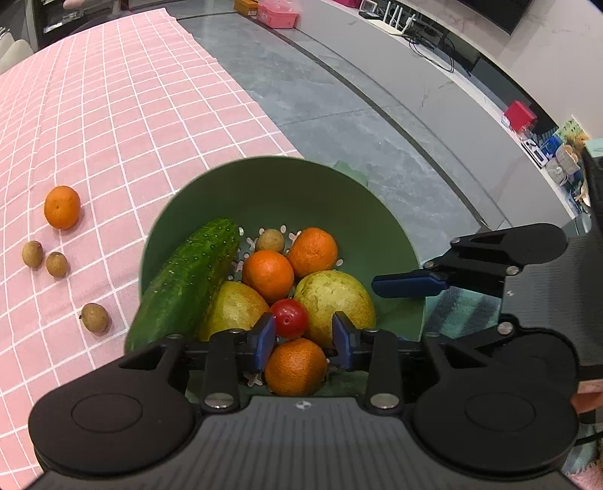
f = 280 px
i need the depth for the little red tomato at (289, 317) About 17.9 cm.
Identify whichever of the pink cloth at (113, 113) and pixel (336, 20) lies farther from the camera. Farther: pixel (336, 20)
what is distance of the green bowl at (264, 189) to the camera 23.1 cm from the camera.
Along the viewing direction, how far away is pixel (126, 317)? It's roughly 20.4 cm from the lens.
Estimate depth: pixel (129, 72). Roughly 35.7 cm from the viewpoint.
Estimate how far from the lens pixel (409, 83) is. It's 116.3 cm away.
